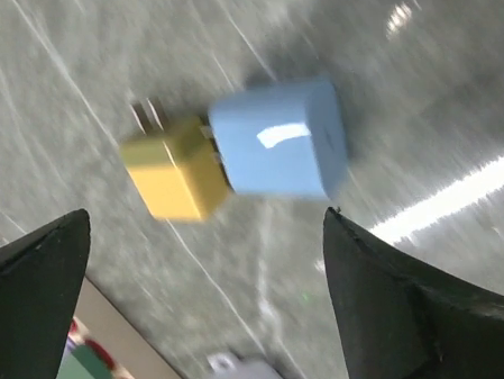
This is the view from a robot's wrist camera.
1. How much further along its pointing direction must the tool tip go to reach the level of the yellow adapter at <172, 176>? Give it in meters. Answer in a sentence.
In the pointing direction, the distance still to close between the jaws and the yellow adapter at <172, 176> is 0.046 meters.
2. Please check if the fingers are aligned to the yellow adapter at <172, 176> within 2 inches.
yep
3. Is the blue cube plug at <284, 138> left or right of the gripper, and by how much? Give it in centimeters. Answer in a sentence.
The horizontal offset in the image from the tool tip to the blue cube plug at <284, 138> is 2.8 centimeters to the right.
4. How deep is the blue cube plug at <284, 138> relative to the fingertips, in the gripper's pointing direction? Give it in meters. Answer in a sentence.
For the fingertips to be even with the blue cube plug at <284, 138>, the arm must advance 0.027 meters.
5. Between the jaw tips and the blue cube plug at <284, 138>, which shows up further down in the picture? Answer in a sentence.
The jaw tips are further down in the picture.
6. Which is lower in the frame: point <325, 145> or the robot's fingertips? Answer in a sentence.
The robot's fingertips are lower in the frame.
